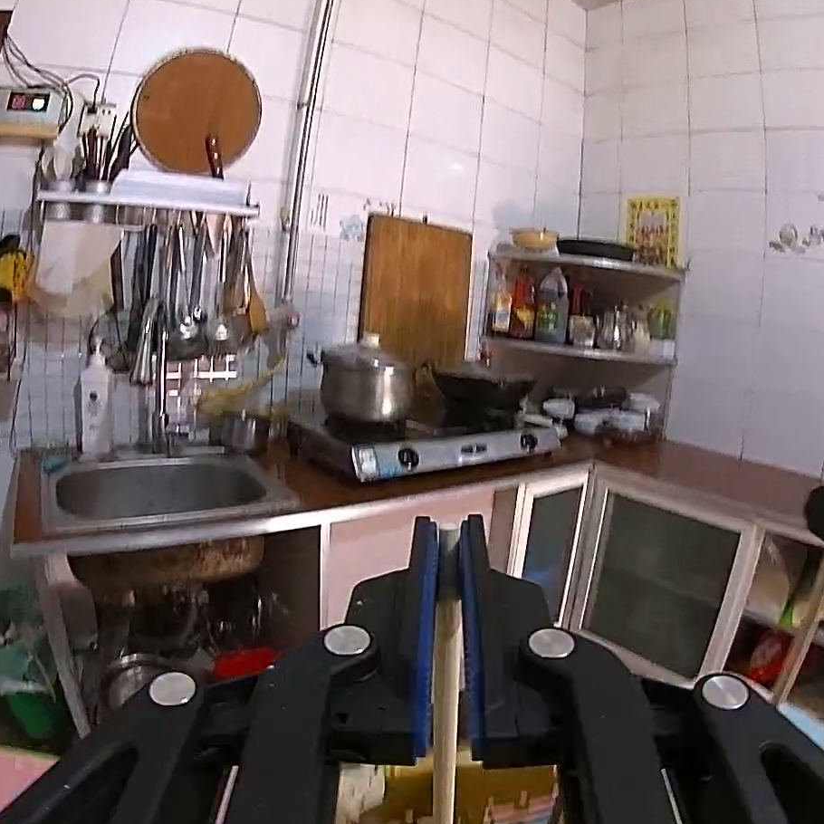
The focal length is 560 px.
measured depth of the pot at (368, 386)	132 cm
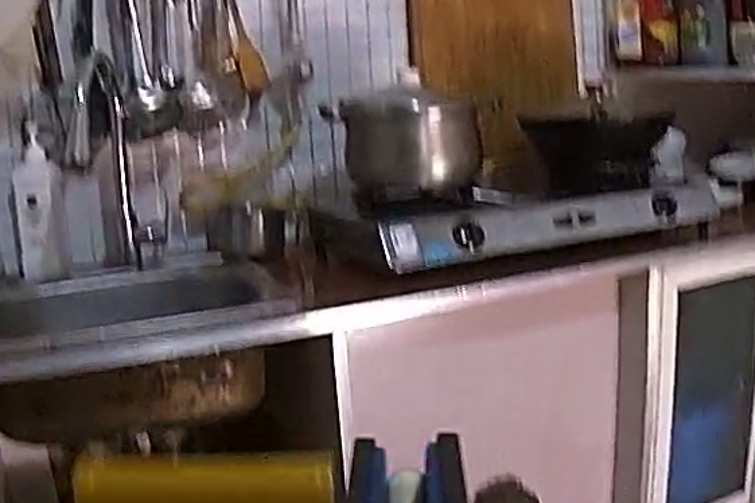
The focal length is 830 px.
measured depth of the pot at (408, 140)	137 cm
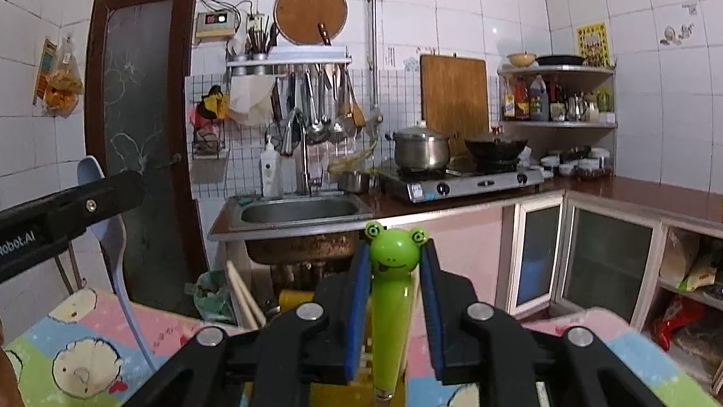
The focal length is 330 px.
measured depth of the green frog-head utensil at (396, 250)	11 cm
